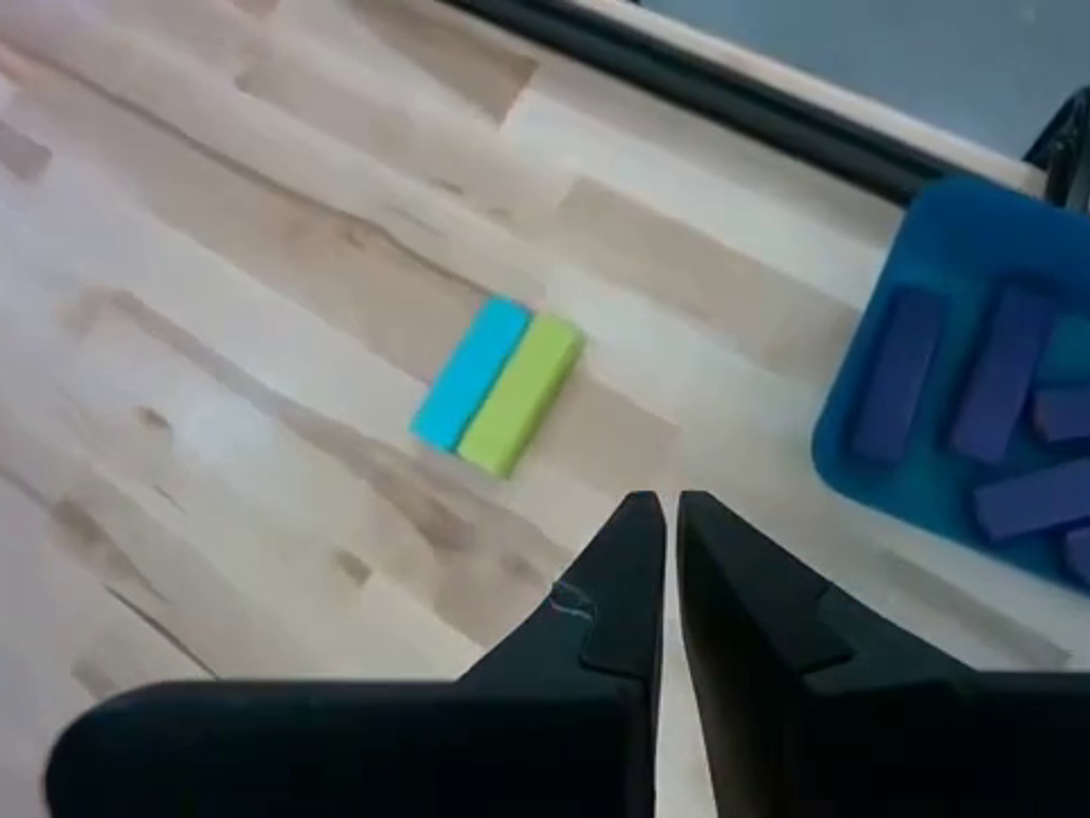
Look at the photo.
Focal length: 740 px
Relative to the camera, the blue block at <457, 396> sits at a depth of 348 mm.
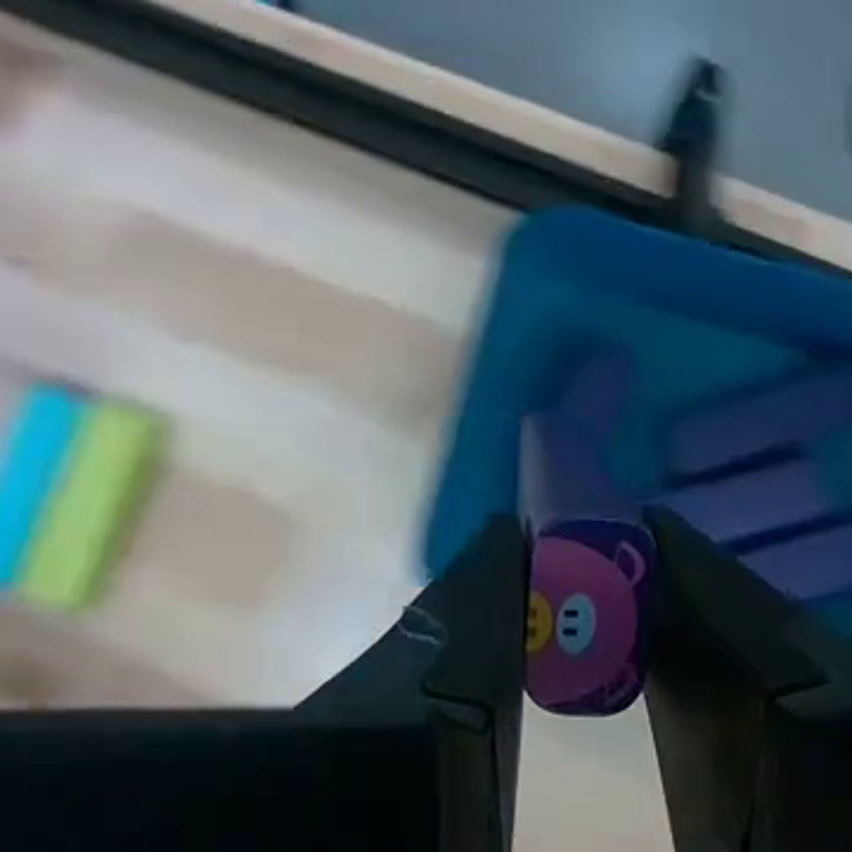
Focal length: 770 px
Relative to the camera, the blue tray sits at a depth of 289 mm.
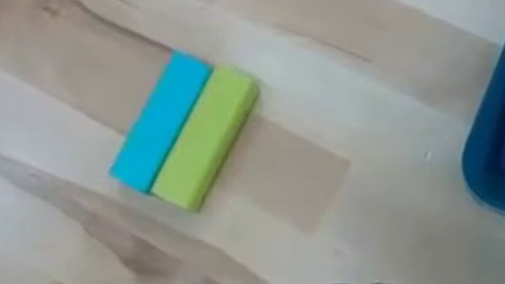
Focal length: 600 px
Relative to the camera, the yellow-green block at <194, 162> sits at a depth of 309 mm.
